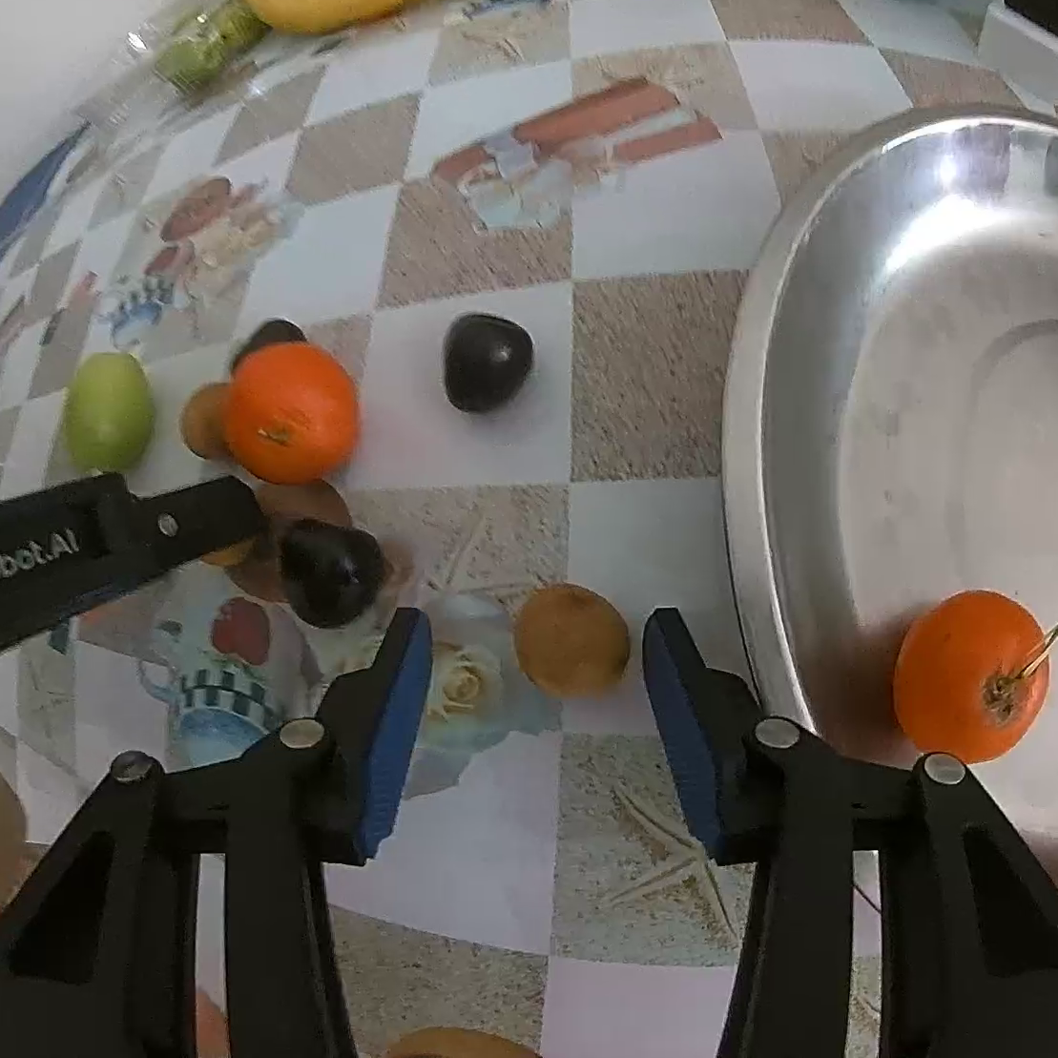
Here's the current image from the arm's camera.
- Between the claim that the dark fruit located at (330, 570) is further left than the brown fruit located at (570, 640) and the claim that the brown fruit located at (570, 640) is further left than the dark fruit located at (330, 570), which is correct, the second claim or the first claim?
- the first claim
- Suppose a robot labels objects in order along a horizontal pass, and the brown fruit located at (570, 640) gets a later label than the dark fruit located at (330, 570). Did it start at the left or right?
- left
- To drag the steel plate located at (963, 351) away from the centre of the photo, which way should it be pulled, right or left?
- right
